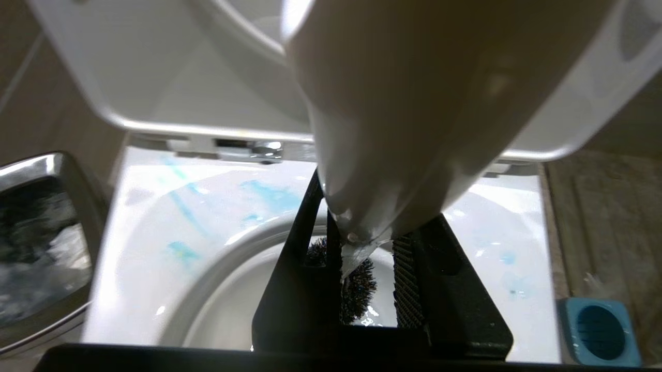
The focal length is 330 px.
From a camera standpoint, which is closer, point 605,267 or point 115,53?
point 115,53

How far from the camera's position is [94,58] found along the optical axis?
224 millimetres

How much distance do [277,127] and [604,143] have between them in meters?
0.900

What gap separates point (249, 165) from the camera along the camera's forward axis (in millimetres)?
318

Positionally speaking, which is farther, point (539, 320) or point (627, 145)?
point (627, 145)

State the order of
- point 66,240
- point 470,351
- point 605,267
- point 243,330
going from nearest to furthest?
point 470,351, point 243,330, point 66,240, point 605,267

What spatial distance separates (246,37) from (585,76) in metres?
0.232

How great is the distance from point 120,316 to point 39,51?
540mm

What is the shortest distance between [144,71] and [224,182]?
0.114 m

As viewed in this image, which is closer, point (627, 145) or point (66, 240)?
point (66, 240)

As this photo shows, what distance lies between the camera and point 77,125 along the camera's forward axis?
0.652 metres

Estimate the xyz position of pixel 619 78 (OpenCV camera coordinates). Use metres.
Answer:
(0.202, -0.076, 0.232)

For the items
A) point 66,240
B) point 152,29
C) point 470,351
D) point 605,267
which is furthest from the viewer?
point 605,267

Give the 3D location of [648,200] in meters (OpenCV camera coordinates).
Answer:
(0.779, 0.037, 0.811)

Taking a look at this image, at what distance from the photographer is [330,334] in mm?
69

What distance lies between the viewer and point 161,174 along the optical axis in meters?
0.308

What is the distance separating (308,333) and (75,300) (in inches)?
17.00

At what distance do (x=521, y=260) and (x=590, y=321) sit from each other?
370mm

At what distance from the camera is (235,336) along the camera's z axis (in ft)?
1.193

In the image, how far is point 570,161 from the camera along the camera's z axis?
82.8cm

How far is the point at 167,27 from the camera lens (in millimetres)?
203

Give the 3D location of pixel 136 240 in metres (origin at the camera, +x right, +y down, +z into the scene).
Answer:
(-0.167, 0.047, 0.285)

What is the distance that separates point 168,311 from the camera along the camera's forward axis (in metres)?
0.266
